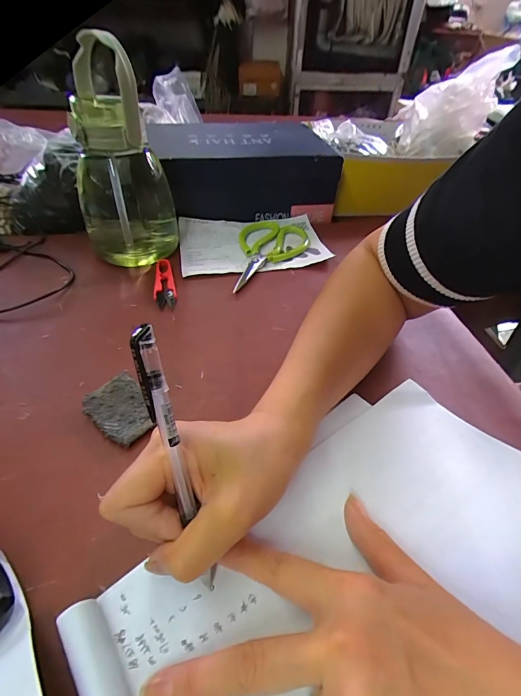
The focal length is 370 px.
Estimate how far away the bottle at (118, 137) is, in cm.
46.0
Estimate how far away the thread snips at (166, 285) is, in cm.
46.4
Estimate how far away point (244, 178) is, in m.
0.590
